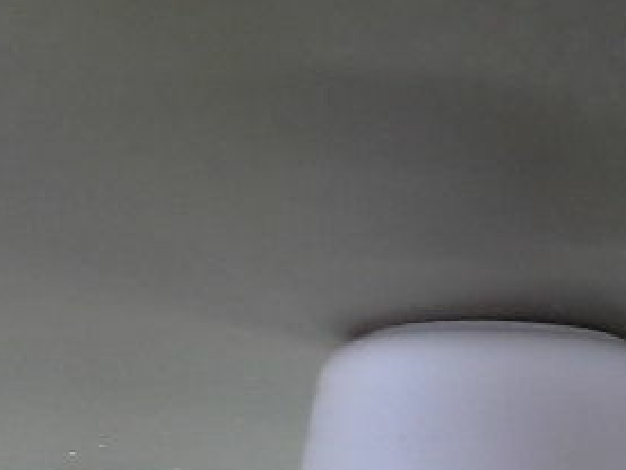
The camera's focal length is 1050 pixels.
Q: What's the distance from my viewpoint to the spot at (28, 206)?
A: 109 millimetres
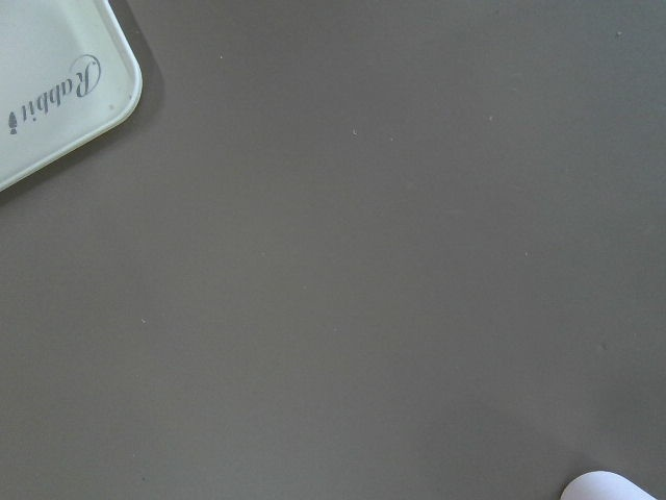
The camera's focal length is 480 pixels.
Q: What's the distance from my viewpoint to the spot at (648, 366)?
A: 330 millimetres
